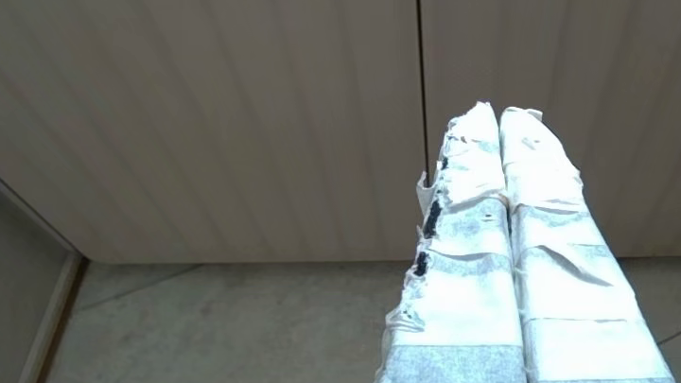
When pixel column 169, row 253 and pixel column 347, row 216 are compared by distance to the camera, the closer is pixel column 347, row 216.
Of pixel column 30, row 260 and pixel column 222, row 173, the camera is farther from pixel column 30, row 260.
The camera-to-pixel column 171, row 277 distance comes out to 32.9 inches.
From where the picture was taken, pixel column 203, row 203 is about 26.2 inches away.
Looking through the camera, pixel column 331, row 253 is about 29.6 inches away.
